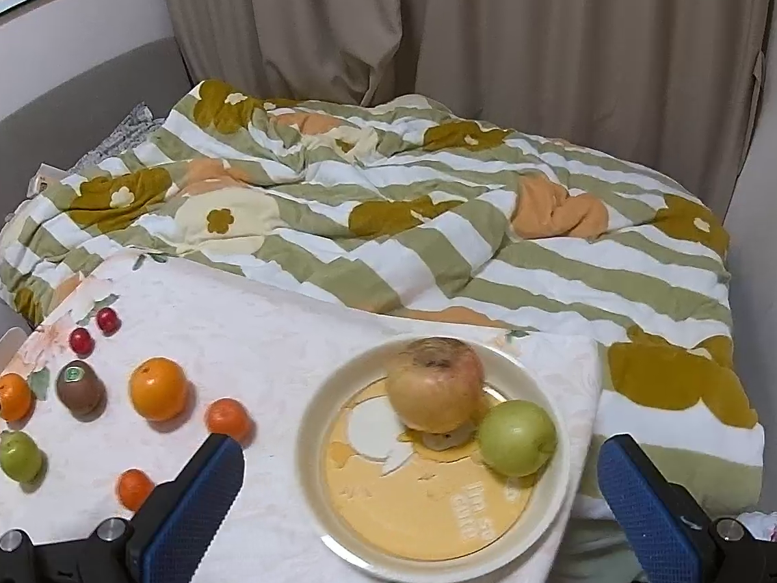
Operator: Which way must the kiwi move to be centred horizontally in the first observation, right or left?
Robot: right
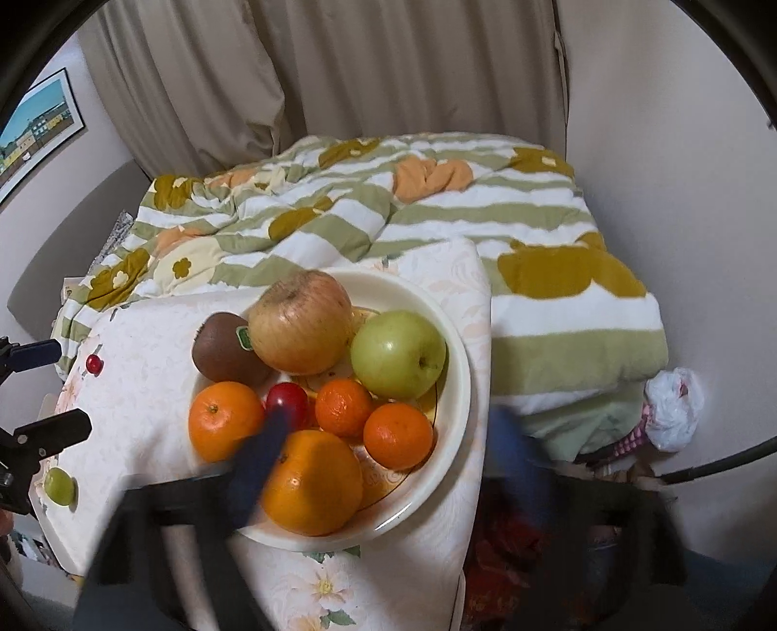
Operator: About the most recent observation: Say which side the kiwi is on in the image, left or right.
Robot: left
